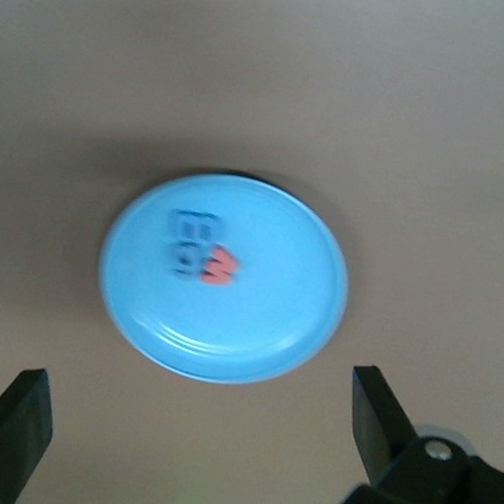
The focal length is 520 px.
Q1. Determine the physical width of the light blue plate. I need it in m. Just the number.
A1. 0.197

